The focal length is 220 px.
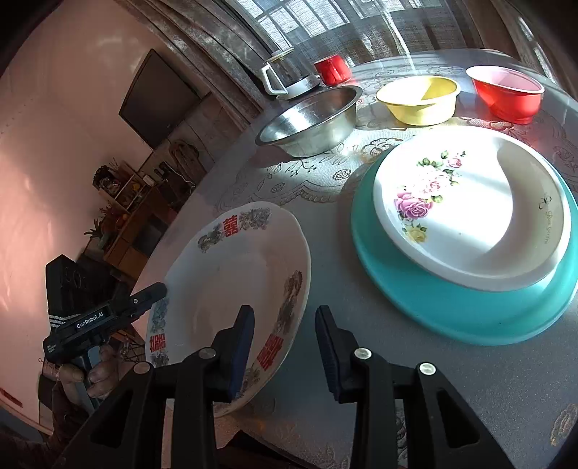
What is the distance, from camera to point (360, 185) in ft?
0.603

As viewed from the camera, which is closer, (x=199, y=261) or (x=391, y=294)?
(x=391, y=294)

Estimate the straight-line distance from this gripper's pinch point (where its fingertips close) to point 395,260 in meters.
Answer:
0.077

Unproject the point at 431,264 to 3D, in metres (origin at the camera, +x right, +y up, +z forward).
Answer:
(0.074, -0.006, 0.095)

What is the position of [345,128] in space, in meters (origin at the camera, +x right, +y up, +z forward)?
(0.080, 0.162, 0.251)

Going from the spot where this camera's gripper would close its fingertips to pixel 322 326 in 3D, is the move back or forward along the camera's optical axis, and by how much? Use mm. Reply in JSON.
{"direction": "back", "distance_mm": 31}

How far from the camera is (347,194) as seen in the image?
209mm

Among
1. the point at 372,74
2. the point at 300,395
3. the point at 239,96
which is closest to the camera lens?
the point at 300,395

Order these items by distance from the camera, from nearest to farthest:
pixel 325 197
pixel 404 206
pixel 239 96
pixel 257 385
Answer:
pixel 257 385, pixel 404 206, pixel 325 197, pixel 239 96

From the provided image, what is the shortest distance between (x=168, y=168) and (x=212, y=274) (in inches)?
91.50

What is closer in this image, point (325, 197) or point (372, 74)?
point (325, 197)

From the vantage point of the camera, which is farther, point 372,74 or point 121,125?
point 121,125

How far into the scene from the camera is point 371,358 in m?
0.071

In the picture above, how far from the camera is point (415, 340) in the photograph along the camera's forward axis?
0.347 feet

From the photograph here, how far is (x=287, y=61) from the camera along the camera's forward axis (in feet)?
1.685

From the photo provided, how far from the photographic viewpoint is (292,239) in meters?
0.160

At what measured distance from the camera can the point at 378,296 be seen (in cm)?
13.6

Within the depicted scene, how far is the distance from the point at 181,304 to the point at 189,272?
0.039 metres

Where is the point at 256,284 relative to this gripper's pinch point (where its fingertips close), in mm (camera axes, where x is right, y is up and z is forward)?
(-25, 8, 65)

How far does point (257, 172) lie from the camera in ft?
1.218

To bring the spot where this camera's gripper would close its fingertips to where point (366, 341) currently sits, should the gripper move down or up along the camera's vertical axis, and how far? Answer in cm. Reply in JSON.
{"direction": "down", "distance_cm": 1.9}

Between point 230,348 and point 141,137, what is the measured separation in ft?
8.280

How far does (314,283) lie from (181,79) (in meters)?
1.684

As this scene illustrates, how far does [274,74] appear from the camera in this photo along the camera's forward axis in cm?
52.6

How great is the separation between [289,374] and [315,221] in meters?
0.140

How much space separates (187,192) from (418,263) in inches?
93.18

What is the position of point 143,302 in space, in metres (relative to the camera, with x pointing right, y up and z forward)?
(-0.153, -0.054, 0.203)
